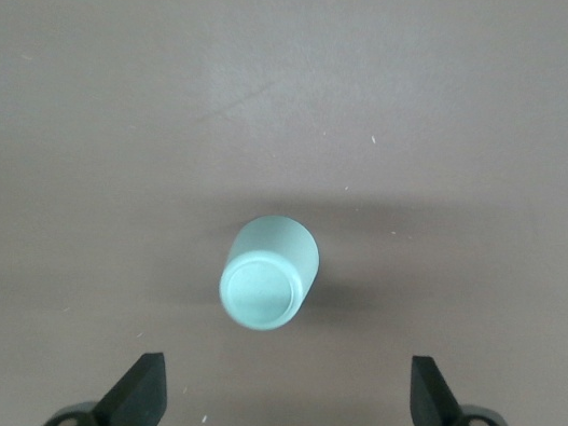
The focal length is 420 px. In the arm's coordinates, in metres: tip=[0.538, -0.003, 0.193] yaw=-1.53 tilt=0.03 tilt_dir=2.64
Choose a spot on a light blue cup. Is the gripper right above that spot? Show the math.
Light blue cup: at (271, 269)
Where the gripper would land: (307, 267)
Offset right in the image ≈ -0.023 m
Offset up in the image ≈ 0.008 m
Image right, in the arm's axes = (cos(yaw), sin(yaw)) = (cos(-1.53), sin(-1.53)) = (0.041, -0.999)
Image up, in the arm's axes = (-sin(yaw), cos(yaw)) = (0.999, 0.041)
Move = offset right × image right + offset up × image up = -0.023 × (0.041, -0.999) + 0.008 × (0.999, 0.041) = (0.007, 0.023) m
Target = tip + move = (0.538, -0.003) + (0.007, 0.023) = (0.545, 0.020) m
Length of the move = √(0.007² + 0.023²) = 0.024 m
Lined up (within 0.02 m)? 0.024 ≥ 0.02, so no
